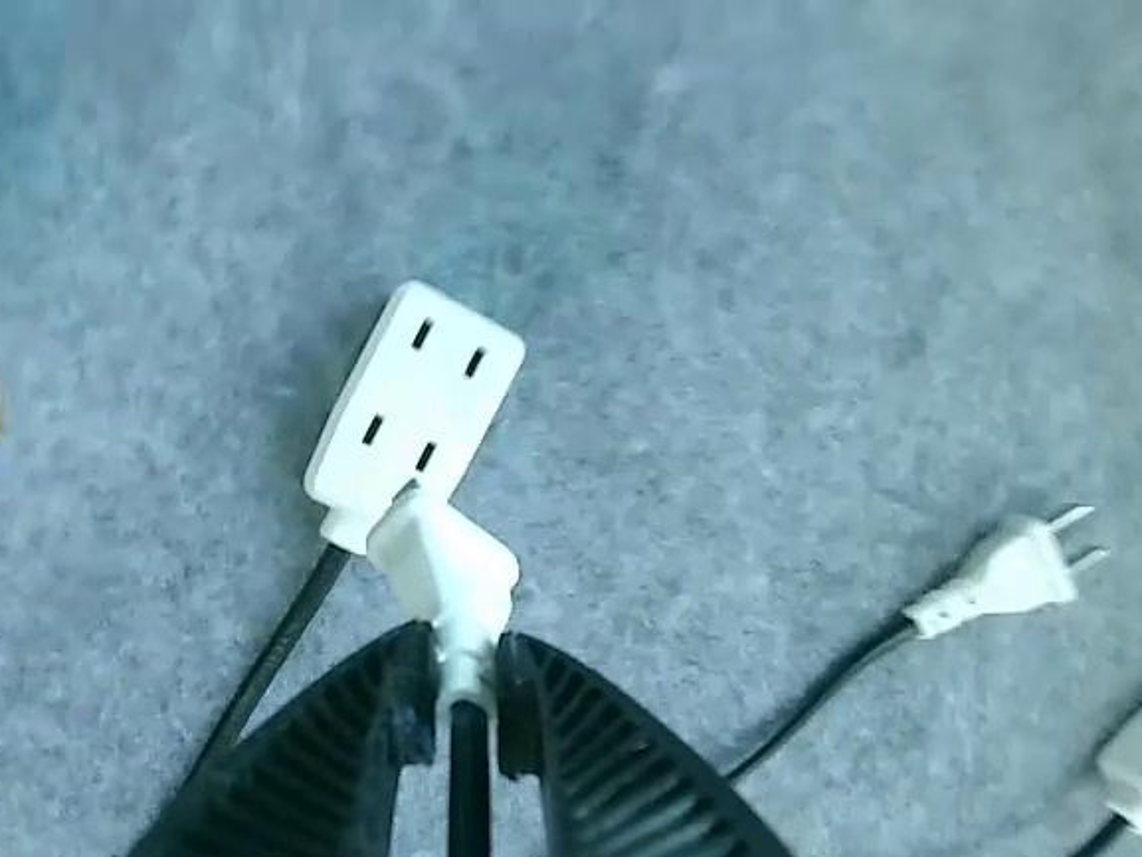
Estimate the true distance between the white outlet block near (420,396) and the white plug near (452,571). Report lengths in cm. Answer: 5.4 cm
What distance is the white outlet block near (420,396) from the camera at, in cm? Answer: 18.0 cm
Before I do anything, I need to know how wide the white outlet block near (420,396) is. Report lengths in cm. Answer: 2.9 cm
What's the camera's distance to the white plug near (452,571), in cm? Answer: 13.6 cm
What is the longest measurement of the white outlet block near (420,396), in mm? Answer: 55 mm
